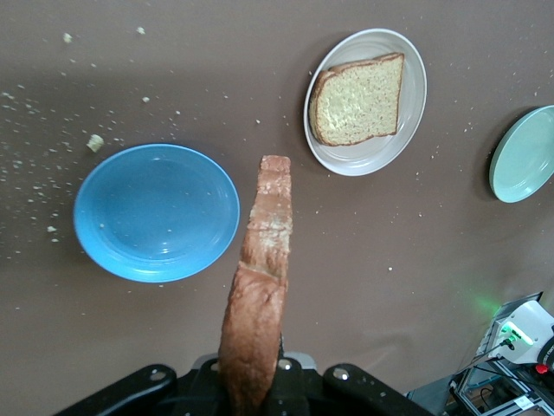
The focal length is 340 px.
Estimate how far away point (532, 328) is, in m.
0.936
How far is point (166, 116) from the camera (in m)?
0.390
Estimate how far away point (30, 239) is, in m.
0.397
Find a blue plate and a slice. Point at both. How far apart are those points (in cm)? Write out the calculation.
Blue plate: pixel (157, 212), depth ≈ 43.6 cm
Slice: pixel (355, 100), depth ≈ 44.7 cm
Gap across the image ≈ 30.1 cm
Depth gap = 44.7 − 43.6 = 1.1 cm
Distance = √(gap across the image² + depth gap²) = √(30.1² + 1.1²) = 30.1 cm
